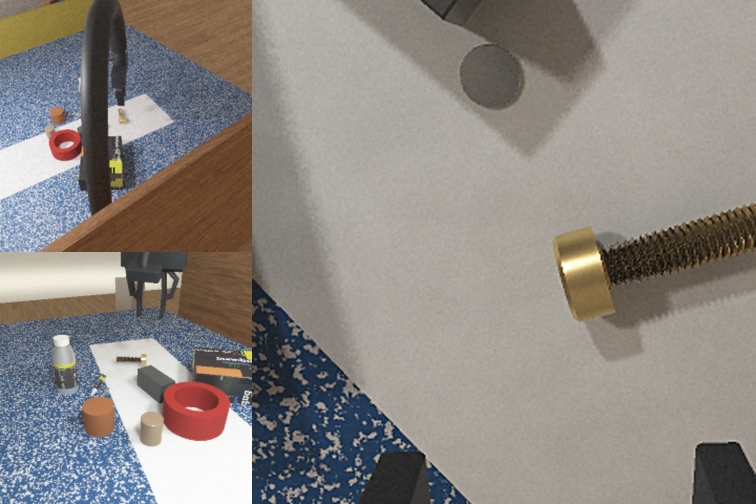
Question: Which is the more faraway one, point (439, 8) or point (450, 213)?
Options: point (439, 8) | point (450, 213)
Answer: point (450, 213)

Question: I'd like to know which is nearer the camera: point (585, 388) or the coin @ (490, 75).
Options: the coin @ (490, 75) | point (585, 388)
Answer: the coin @ (490, 75)

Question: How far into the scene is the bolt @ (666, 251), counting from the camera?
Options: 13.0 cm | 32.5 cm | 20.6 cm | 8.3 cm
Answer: 20.6 cm

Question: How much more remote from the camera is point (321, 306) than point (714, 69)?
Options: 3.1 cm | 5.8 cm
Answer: 3.1 cm

